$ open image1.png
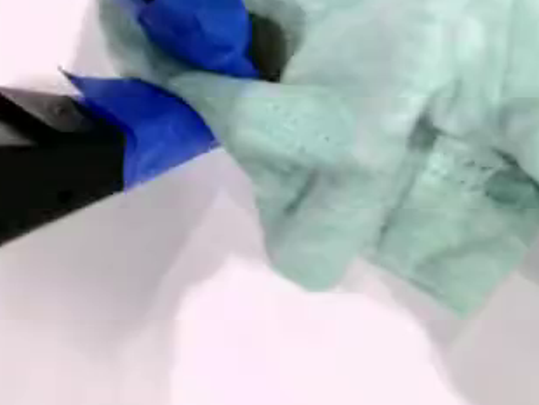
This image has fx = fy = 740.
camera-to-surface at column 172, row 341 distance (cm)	10.9
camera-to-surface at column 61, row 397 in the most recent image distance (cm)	12.6
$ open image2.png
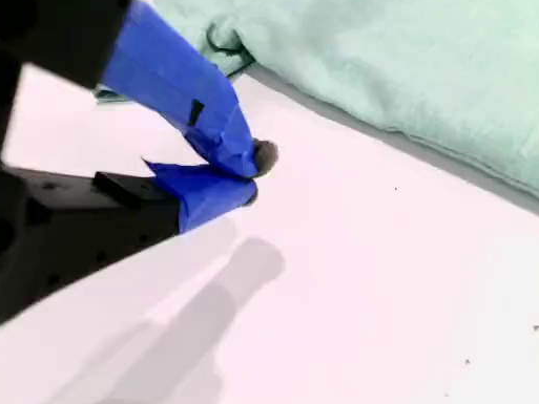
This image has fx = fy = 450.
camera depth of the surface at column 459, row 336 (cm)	10.5
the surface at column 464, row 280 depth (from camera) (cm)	11.4
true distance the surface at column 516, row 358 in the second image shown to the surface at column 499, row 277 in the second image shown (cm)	2.2
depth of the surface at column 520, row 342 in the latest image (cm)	10.0
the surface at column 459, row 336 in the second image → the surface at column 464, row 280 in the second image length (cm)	1.6
